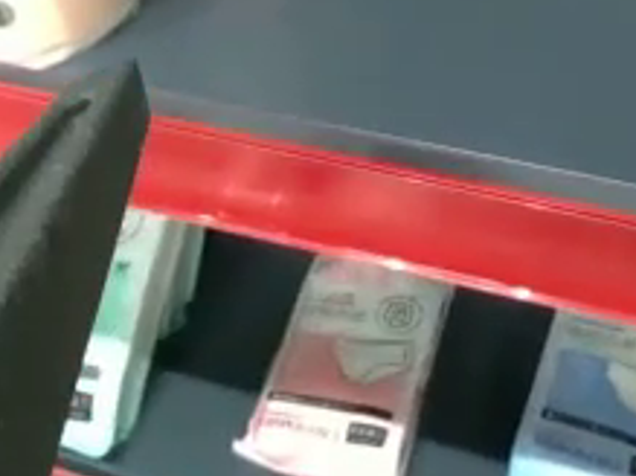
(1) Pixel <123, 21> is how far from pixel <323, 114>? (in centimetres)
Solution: roughly 10.6 centimetres
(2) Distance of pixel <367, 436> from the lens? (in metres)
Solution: roughly 0.677 metres
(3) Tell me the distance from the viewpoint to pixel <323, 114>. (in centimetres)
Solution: roughly 34.2 centimetres
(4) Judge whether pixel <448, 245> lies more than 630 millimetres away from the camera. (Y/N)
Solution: N
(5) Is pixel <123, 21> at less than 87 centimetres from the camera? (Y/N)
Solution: Y
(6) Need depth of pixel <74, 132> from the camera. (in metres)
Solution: roughly 0.117 metres
